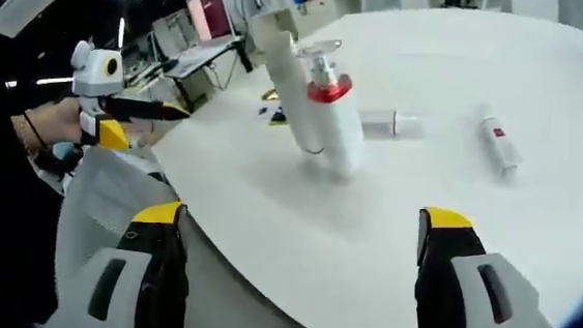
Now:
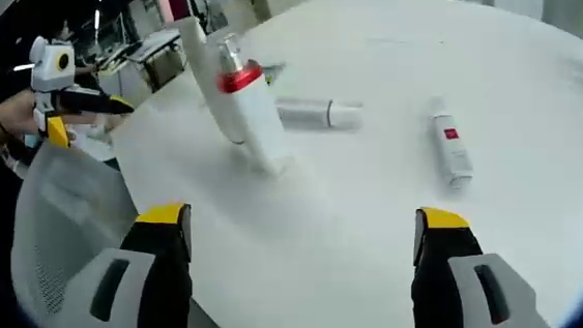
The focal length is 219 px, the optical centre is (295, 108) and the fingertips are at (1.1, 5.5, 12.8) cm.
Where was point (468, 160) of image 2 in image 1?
[513, 152]
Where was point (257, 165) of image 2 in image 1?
[334, 172]
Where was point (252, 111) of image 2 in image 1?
[342, 120]
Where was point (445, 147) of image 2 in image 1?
[496, 145]
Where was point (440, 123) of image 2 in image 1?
[489, 125]
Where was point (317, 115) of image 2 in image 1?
[384, 125]
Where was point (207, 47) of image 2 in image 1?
[298, 59]
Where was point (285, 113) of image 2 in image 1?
[362, 123]
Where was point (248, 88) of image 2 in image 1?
[341, 99]
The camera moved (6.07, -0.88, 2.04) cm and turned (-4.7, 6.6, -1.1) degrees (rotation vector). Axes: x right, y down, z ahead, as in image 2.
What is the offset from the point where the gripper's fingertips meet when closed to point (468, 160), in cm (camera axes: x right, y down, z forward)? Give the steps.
Same point in image 1: (513, 152)
Lens distortion: too large to triangulate
Depth ~ 15.9 cm
Right of the camera ~ 16.8 cm
Down from the camera ~ 5.1 cm
From the fingertips = (right, down, depth) - fingertips = (16.8, 5.1, 15.9) - (1.1, 5.5, 12.8) = (15.7, -0.4, 3.1) cm
Would the fingertips close on that exact spot? no
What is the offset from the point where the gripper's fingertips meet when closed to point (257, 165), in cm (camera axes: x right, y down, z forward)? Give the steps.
Same point in image 1: (334, 172)
Lens distortion: small
With the camera's turn undone = (334, 172) rotated by (4.7, -6.6, 1.1) degrees = (307, 153)
Disparity in x = 307 - 257 = 50 px
Pixels from centre = 307 - 295 = 12 px
Depth = (focal length * move right - pixels from centre * move ahead) / disparity = (219 * 6.07 - 12 * 2.04) / 50 = (1329.33 - 24.48) / 50 = 1304.85 / 50 = 26.1 cm
Right of the camera ~ -4.7 cm
Down from the camera ~ 7.0 cm
From the fingertips = (right, down, depth) - fingertips = (-4.7, 7.0, 26.1) - (1.1, 5.5, 12.8) = (-5.8, 1.5, 13.3) cm
Would the fingertips close on that exact spot? no
